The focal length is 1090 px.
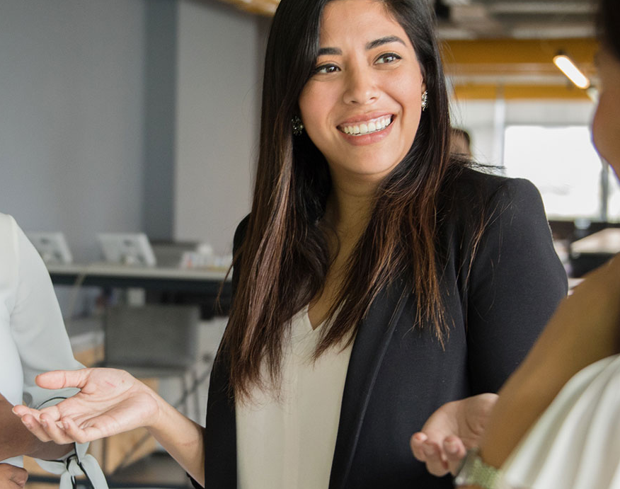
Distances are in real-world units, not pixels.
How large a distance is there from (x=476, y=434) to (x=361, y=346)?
219 mm

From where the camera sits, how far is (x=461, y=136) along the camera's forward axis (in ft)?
7.73

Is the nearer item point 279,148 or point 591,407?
point 591,407

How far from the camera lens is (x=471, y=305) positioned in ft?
4.58

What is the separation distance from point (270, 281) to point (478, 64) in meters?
12.3

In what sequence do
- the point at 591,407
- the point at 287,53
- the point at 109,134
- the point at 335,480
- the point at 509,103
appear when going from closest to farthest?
1. the point at 591,407
2. the point at 335,480
3. the point at 287,53
4. the point at 109,134
5. the point at 509,103

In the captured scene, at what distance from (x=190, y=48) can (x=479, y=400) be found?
787 cm

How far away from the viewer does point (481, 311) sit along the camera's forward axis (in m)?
1.38

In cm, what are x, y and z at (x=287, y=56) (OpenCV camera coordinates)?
(-3, -27, 158)

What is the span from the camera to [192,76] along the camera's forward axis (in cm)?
886

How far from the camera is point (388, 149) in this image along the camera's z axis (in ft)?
5.08

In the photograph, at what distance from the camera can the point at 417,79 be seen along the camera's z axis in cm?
159

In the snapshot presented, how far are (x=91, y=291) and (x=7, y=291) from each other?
612 centimetres

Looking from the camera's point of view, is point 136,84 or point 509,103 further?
point 509,103

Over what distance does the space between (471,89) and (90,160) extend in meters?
9.86

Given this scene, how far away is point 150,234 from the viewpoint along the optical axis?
28.3 feet

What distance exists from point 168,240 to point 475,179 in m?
6.68

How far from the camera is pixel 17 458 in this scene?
1.70 m

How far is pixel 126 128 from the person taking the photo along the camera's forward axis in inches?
327

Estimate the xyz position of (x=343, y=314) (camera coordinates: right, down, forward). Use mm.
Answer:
(44, 93, 1445)

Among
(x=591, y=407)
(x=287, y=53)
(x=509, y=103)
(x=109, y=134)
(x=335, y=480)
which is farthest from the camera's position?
(x=509, y=103)

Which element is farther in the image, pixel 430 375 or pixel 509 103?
pixel 509 103

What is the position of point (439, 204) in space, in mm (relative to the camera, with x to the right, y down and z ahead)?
(172, -52, 1497)
